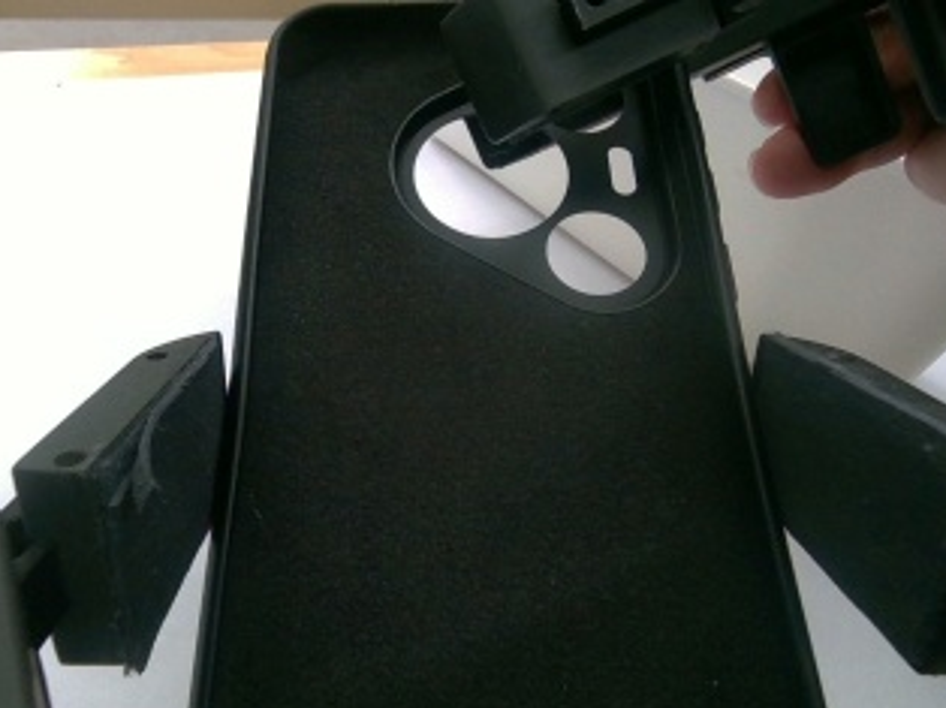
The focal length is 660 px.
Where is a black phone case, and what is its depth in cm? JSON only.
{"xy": [501, 552], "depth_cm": 8.1}
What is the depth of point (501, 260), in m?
0.10
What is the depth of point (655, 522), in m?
0.08
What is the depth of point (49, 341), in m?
0.21
